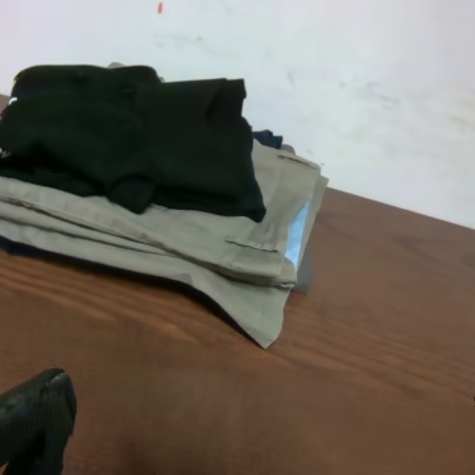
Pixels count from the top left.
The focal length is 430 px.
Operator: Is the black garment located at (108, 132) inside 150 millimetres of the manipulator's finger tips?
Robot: No
